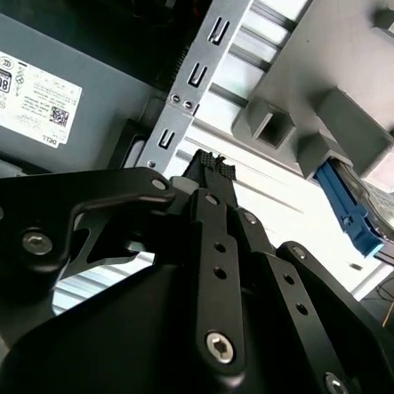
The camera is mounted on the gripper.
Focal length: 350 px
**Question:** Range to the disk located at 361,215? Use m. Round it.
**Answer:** 0.26 metres

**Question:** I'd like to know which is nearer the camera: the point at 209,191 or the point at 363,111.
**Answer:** The point at 209,191

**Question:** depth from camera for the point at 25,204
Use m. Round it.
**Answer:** 0.08 metres

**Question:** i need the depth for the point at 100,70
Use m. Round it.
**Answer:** 0.19 metres

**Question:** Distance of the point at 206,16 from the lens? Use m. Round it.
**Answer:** 0.16 metres

